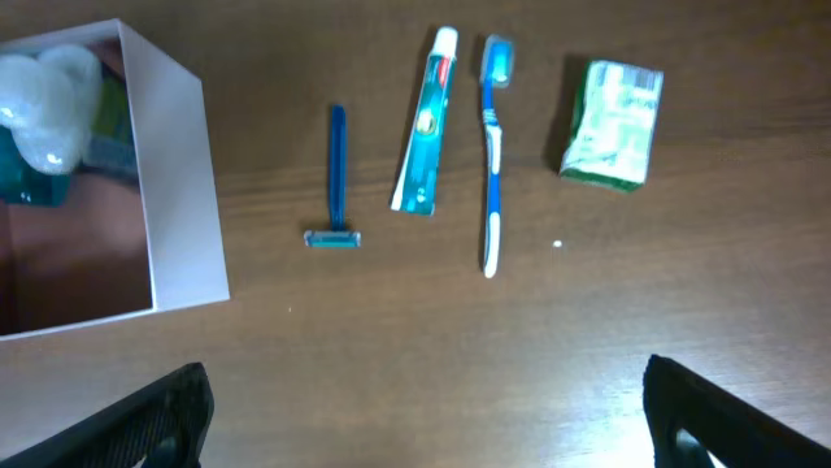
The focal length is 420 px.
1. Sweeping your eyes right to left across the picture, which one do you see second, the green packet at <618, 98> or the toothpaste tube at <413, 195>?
the toothpaste tube
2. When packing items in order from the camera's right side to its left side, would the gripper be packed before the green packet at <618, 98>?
no
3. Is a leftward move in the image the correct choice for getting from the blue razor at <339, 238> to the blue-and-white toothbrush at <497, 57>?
no
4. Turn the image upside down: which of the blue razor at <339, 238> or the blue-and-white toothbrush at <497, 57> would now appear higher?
the blue razor
